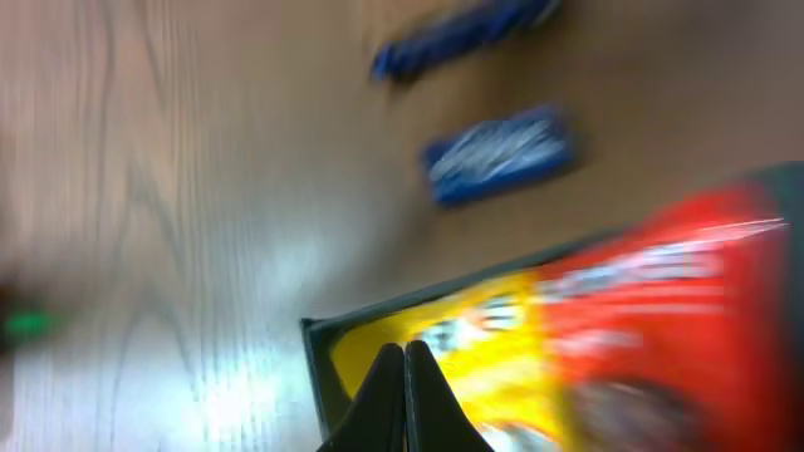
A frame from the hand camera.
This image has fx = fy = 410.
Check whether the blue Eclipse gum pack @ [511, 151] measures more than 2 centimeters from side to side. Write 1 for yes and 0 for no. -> 1
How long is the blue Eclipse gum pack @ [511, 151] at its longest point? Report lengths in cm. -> 8.6 centimeters
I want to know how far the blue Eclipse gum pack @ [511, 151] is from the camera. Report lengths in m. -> 0.240 meters
